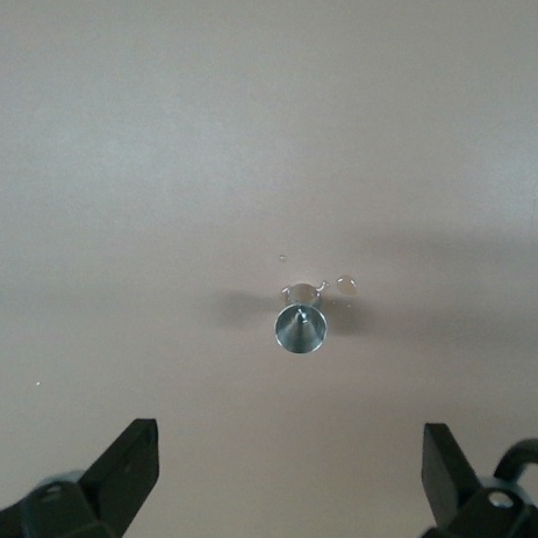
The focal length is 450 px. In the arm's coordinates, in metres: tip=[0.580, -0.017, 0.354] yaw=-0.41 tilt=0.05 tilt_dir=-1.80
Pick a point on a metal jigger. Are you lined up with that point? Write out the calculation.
Metal jigger: pixel (300, 330)
Spot straight below the gripper: (307, 285)
Offset right in the picture ~ -0.005 m
Offset up in the picture ~ -0.026 m
Picture right, in the arm's axes = (cos(yaw), sin(yaw)) = (cos(-0.41), sin(-0.41)) = (0.917, -0.399)
Picture up, in the arm's axes = (-sin(yaw), cos(yaw)) = (0.399, 0.917)
Move = offset right * picture right + offset up * picture up = -0.005 * (0.917, -0.399) + (-0.026) * (0.399, 0.917) = (-0.015, -0.022) m
Goal = tip + move = (0.580, -0.017) + (-0.015, -0.022) = (0.565, -0.039) m
Length of the move = sqrt((-0.015)**2 + (-0.022)**2) = 0.027 m
Lined up (within 0.02 m)? 0.027 >= 0.02, so no
